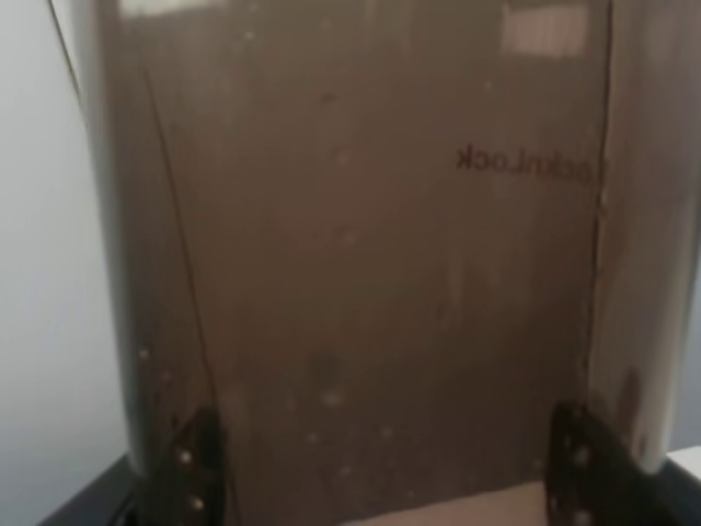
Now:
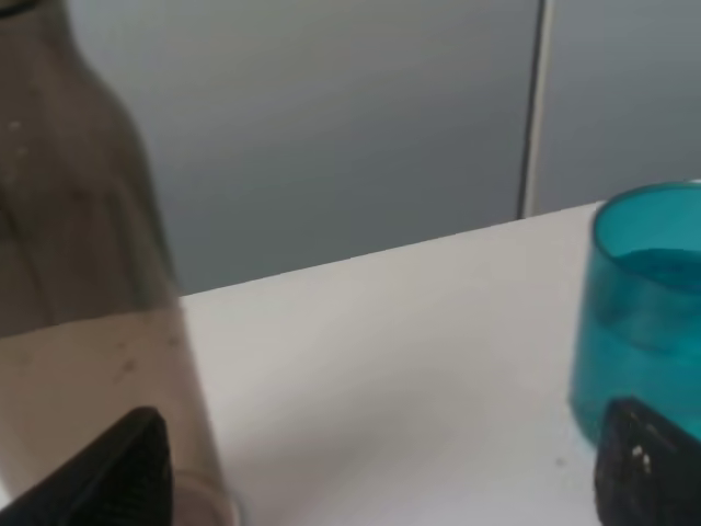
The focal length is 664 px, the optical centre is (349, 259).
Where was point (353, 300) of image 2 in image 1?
out of view
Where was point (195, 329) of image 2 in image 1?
out of view
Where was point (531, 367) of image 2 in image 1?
out of view
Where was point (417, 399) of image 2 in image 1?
out of view
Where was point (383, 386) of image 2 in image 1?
out of view
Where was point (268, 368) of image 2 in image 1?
out of view
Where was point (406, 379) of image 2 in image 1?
out of view
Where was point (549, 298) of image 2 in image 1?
out of view
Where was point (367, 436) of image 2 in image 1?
out of view
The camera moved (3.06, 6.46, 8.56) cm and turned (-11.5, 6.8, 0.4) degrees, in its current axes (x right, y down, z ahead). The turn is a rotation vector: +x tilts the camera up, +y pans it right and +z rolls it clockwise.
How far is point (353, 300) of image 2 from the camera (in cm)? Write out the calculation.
Same point in image 1: out of view, so can't triangulate
Depth by eye: about 35.9 cm
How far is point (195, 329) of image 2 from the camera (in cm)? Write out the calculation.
Same point in image 1: out of view, so can't triangulate
Depth by eye: about 35.1 cm
